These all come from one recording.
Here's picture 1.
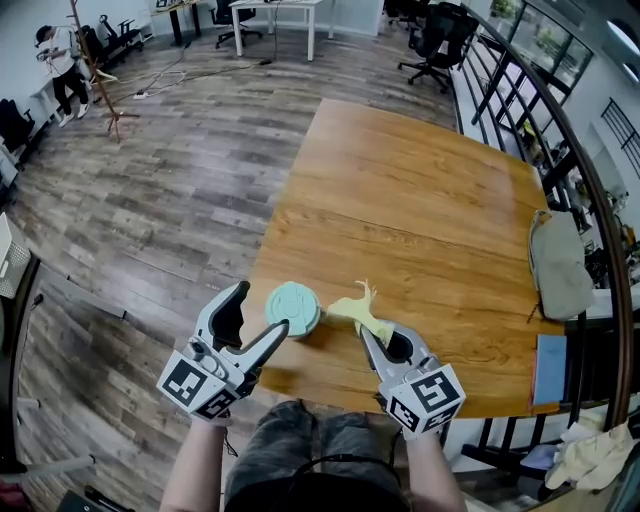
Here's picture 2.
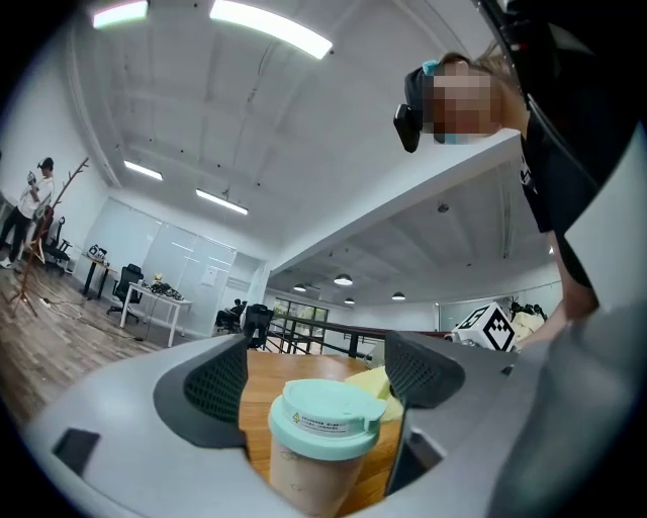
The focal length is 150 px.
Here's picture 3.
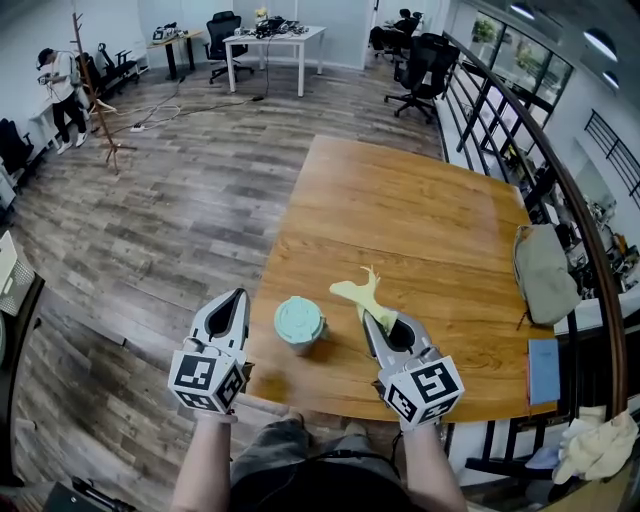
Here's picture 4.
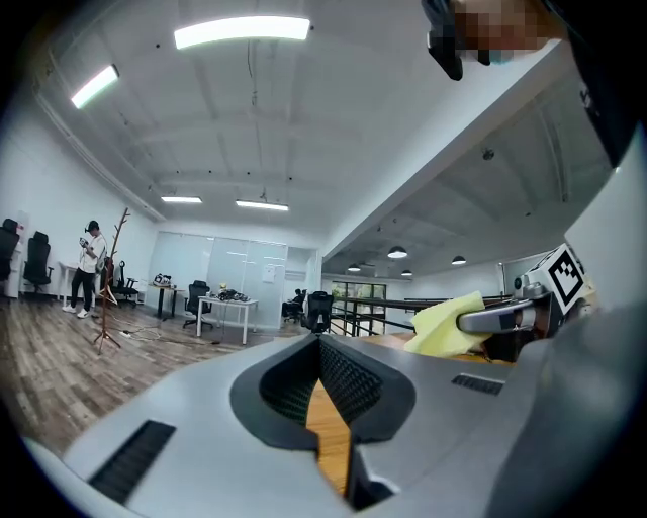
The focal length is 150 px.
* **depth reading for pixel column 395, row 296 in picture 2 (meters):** 5.75
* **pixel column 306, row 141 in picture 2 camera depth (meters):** 2.32
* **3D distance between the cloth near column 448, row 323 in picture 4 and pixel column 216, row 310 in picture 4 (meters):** 4.62
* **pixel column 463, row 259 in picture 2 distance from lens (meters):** 4.52
